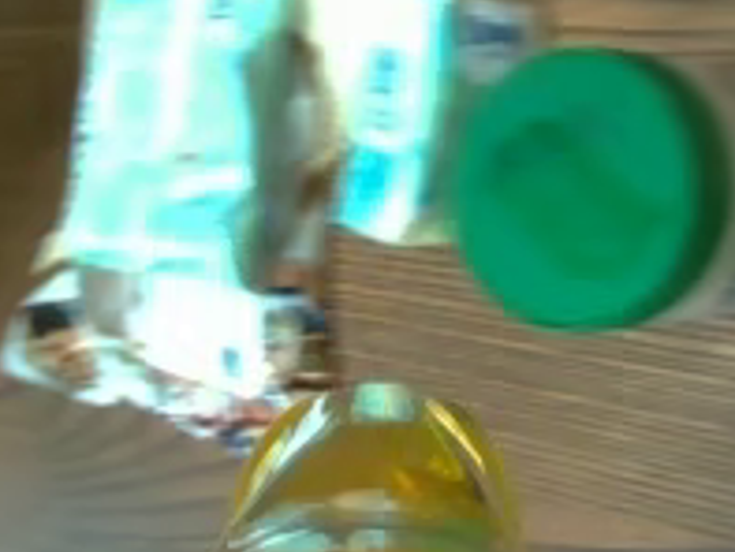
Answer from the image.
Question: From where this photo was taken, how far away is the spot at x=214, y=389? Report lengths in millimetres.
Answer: 444 millimetres from the camera.

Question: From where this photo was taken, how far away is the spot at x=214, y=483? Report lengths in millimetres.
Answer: 483 millimetres from the camera.

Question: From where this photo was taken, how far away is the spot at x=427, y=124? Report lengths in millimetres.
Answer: 348 millimetres from the camera.

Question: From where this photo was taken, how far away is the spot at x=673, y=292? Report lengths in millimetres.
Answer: 271 millimetres from the camera.

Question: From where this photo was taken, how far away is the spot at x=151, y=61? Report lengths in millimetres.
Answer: 426 millimetres from the camera.

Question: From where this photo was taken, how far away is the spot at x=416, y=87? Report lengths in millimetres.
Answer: 346 millimetres from the camera.

